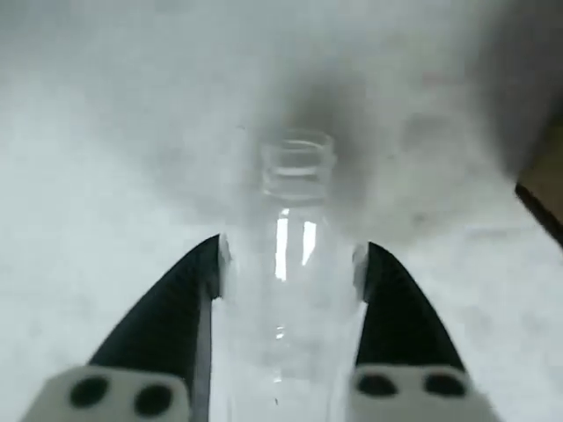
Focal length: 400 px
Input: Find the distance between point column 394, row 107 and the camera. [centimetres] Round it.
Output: Around 14 centimetres.
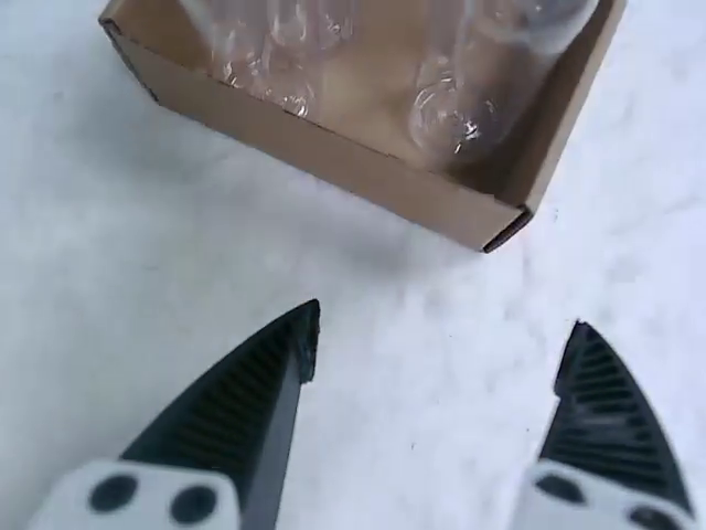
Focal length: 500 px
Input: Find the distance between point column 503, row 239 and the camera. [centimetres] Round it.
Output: Around 18 centimetres.
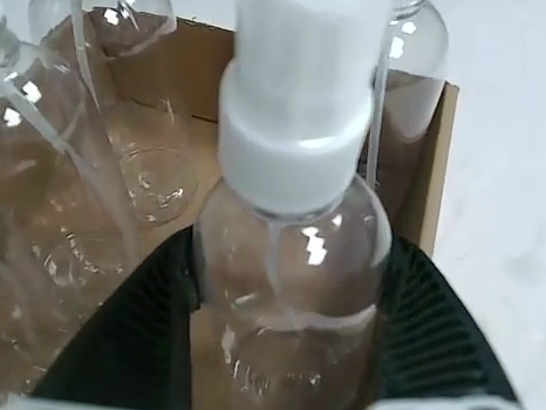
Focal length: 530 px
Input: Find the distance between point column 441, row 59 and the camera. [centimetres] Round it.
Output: Around 15 centimetres.
